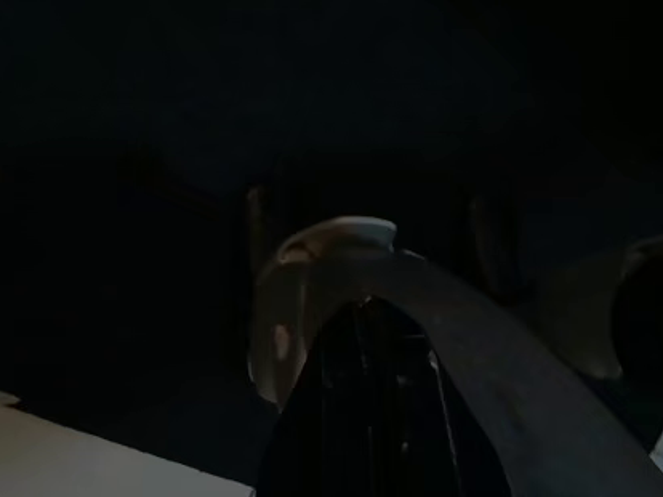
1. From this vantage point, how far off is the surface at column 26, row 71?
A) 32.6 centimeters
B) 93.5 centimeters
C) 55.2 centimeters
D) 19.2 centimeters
C
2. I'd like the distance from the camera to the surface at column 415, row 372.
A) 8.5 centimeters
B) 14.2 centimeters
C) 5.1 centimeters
A
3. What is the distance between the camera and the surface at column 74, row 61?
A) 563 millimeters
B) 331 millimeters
A
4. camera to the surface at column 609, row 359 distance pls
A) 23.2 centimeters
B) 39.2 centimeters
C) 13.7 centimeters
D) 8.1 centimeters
B
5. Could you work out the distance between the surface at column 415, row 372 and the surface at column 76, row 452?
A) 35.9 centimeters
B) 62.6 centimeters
B
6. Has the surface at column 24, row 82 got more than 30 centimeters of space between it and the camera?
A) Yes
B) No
A
